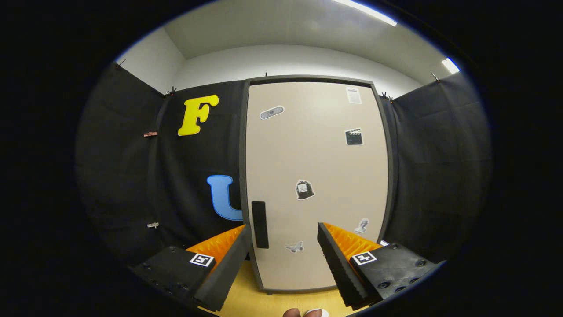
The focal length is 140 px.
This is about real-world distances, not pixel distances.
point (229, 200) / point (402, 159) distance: 1.257 m
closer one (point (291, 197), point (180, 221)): Point (291, 197)
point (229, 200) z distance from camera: 0.717 m
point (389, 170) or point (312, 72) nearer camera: Point (389, 170)
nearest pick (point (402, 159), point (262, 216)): Point (262, 216)
